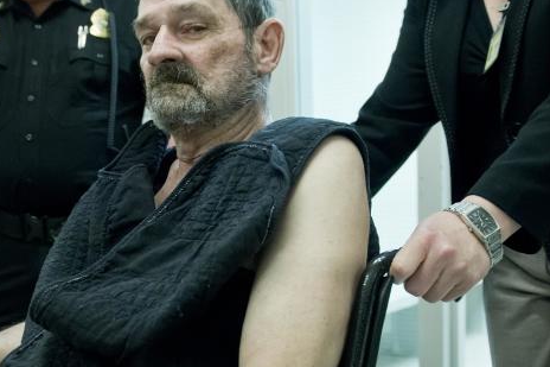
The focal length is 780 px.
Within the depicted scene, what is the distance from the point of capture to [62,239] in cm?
117

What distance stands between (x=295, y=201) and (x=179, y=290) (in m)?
0.19

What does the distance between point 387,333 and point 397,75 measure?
1.20m

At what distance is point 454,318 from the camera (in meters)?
1.97

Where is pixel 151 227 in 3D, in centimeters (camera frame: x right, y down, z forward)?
(-16, 6, 99)

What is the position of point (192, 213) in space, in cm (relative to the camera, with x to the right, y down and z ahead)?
(-10, 4, 98)

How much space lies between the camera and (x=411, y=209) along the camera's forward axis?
238 centimetres

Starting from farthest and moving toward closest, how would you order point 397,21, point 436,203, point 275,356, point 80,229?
point 397,21, point 436,203, point 80,229, point 275,356

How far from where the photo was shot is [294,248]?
933 mm

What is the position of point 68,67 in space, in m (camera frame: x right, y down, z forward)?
(-0.56, -0.32, 2.09)

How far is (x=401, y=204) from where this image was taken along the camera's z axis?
2362mm

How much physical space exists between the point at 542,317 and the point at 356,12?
4.42ft

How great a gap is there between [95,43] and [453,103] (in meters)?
1.17

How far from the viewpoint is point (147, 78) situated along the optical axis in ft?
4.02

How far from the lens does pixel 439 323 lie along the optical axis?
1936 millimetres

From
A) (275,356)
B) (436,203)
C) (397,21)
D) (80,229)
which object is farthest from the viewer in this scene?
(397,21)

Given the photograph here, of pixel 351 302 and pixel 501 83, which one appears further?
pixel 501 83

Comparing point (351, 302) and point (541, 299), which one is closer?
point (351, 302)

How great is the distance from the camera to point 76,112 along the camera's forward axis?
2.07 metres

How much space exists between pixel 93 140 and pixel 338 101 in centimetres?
73

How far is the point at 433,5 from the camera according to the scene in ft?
4.33

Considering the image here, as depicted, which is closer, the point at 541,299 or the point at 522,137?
the point at 522,137

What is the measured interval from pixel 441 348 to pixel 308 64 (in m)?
0.83
